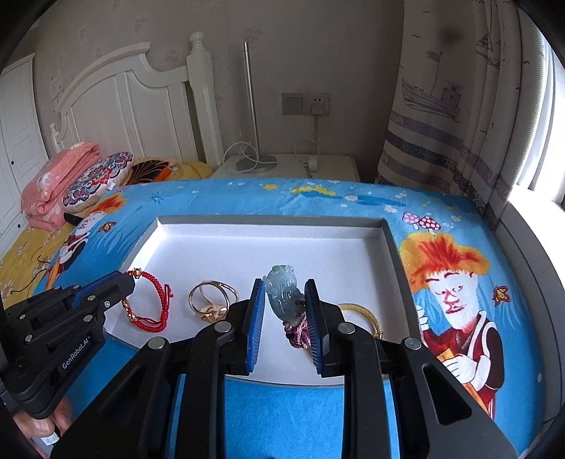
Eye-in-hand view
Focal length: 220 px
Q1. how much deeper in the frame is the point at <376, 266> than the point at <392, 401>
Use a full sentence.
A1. Along the optical axis, the point at <376, 266> lies beyond the point at <392, 401> by 106 mm.

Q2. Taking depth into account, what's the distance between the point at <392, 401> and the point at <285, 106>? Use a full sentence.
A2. The distance of the point at <392, 401> from the point at <285, 106> is about 846 mm.

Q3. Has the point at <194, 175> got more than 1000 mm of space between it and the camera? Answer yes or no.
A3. No.

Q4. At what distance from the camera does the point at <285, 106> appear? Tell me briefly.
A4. The point at <285, 106> sits 707 mm from the camera.

